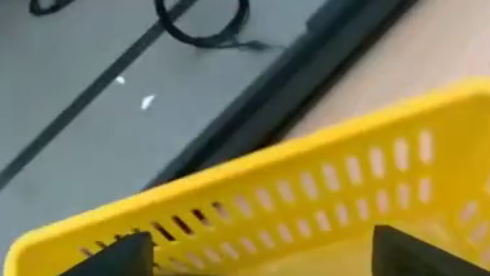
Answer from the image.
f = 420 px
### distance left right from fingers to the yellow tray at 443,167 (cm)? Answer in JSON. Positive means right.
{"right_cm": 5.7}

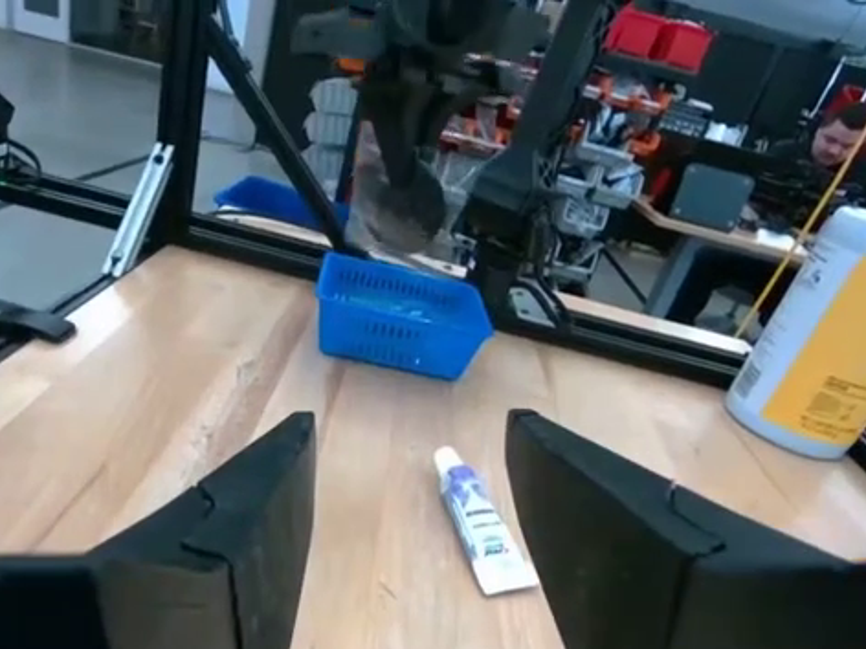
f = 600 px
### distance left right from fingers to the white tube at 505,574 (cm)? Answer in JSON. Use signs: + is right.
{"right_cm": 7.8}

